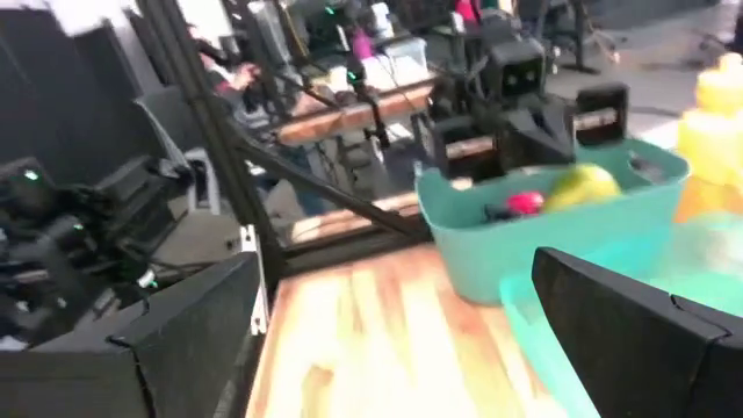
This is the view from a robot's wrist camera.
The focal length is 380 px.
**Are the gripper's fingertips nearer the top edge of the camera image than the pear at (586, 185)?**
No.

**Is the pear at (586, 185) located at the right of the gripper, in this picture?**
Yes.

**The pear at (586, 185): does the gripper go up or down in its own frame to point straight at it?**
Down.

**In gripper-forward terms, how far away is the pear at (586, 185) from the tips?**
287 millimetres.

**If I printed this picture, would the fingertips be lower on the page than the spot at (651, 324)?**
No.

